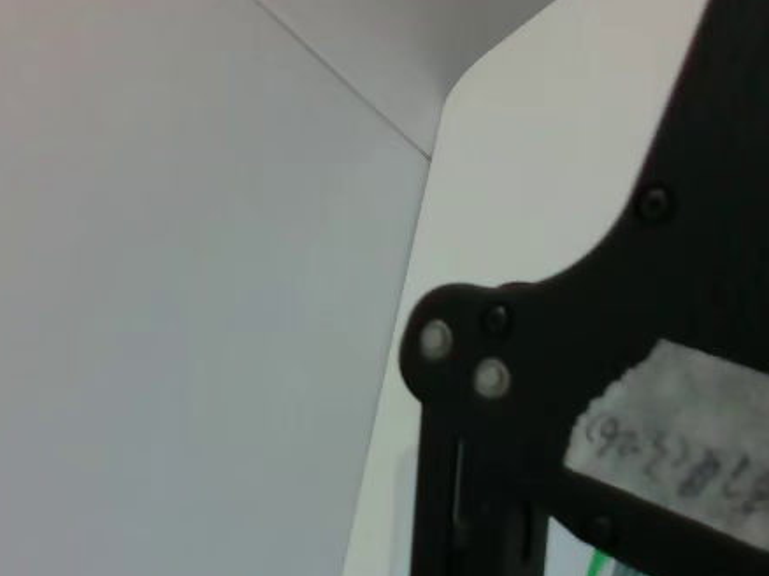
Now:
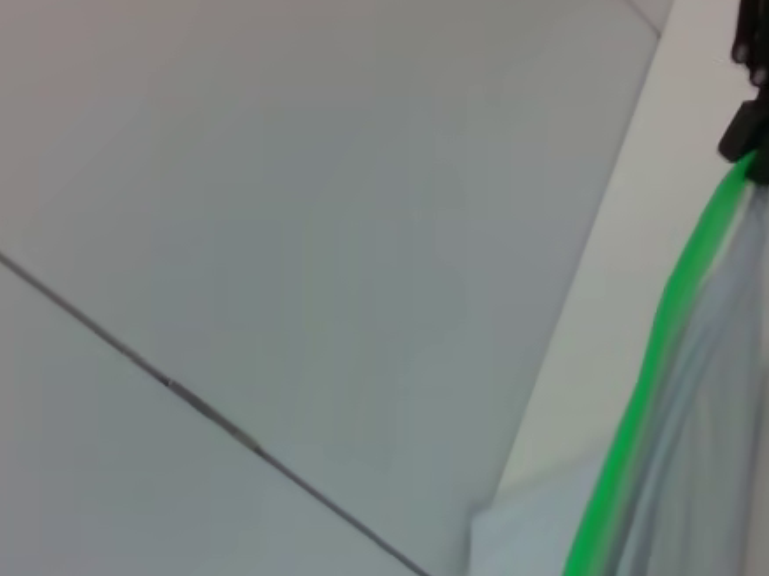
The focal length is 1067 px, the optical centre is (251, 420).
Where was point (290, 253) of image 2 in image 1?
[59, 448]
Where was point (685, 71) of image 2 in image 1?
[456, 200]
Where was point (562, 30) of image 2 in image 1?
[331, 168]
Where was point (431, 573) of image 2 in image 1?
out of view
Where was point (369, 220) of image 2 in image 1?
[147, 396]
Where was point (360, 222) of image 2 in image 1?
[137, 399]
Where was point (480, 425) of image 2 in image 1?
out of view
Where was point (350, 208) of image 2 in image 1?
[124, 385]
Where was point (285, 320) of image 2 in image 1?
[60, 526]
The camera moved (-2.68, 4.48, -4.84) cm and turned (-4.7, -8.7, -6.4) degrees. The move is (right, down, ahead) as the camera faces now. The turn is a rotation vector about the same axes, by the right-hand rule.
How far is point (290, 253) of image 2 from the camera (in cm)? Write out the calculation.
Match in image 1: (59, 448)
Lens distortion: small
Without the rotation = (59, 448) rotated by (4.7, 8.7, 6.4) degrees = (226, 348)
Disparity in y = 348 − 253 = 95 px
Pixels from centre = 348 − 420 = -72 px
Depth = (focal length × move down − pixels from centre × move ahead) / disparity = (1067 × 4.48 − (-72) × (-4.84)) / 95 = (4780.16 − 348.48) / 95 = 4431.68 / 95 = 46.6 cm
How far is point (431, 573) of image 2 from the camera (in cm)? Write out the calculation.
Match in image 1: out of view, so can't triangulate
Depth ≈ 47.4 cm
